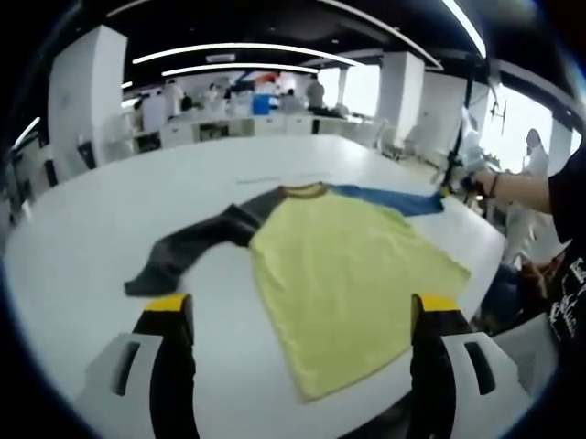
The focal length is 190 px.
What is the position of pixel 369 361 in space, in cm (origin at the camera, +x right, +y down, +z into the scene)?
(8.0, 17.0, 16.8)

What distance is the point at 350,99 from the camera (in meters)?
5.195

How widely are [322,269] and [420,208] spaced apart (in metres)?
0.382

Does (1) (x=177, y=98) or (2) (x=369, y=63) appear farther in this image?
(2) (x=369, y=63)

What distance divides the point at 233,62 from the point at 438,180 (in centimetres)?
661.4

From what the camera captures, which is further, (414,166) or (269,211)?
(414,166)

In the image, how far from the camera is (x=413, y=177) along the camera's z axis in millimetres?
704

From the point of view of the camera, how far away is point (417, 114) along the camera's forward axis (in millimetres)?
3625

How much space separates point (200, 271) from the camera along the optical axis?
0.854ft

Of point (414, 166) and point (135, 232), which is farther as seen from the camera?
point (414, 166)

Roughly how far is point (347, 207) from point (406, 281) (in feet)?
0.733

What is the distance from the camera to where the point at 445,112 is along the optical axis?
3.183m

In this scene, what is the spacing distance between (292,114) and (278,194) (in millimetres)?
2220

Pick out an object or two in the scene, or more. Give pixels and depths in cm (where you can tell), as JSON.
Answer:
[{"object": "white table", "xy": [92, 230]}, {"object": "collar", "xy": [305, 189], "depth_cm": 49.8}, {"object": "shirt", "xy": [352, 274], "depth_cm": 28.2}]

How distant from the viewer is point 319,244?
0.332 meters

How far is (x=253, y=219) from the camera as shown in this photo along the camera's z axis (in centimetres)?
37.3

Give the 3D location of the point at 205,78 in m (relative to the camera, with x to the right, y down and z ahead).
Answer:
(-3.121, -4.510, 4.674)

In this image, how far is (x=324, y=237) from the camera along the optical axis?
35.0 cm
